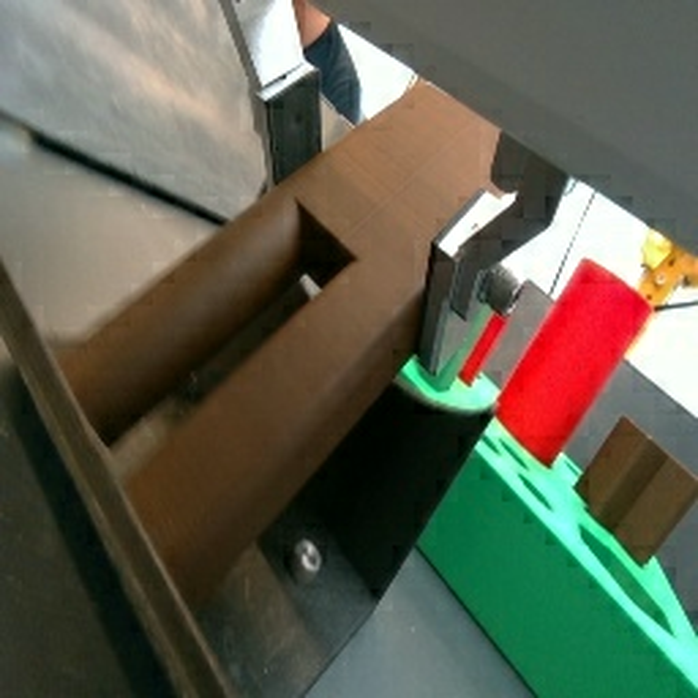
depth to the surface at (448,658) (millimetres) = 171
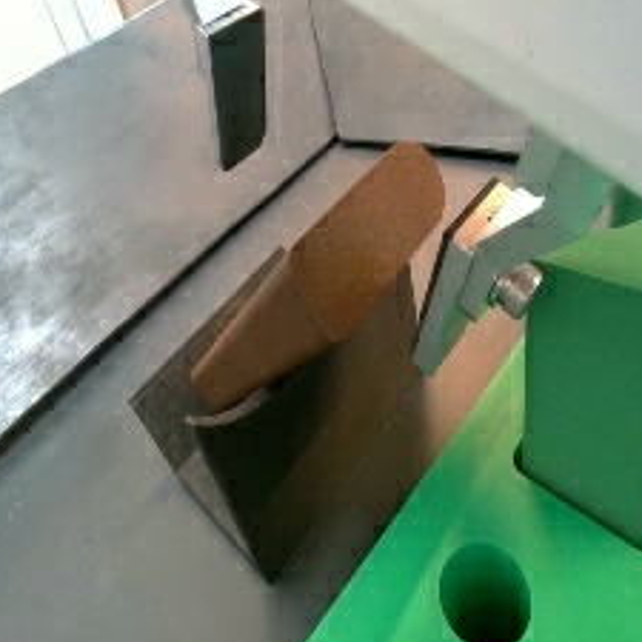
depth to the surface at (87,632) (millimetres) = 200
